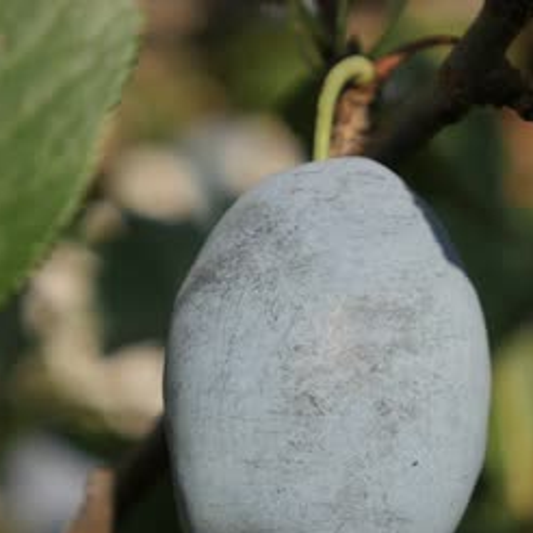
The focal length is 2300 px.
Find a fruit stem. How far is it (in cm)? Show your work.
Location: (332, 94)
Endpoints: (313, 157), (358, 55)
Span in pixels = sqrt((358 - 313)^2 + (157 - 55)^2) = 111 px
Actual span: about 1.1 cm
Depth = focal length * actual span / span in pixels = 2300 * 1.1 / 111 = 22.8 cm
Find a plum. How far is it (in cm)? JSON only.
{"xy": [326, 397], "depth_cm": 20.2}
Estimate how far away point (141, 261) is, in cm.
38.9
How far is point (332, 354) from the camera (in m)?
0.203
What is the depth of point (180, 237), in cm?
38.5
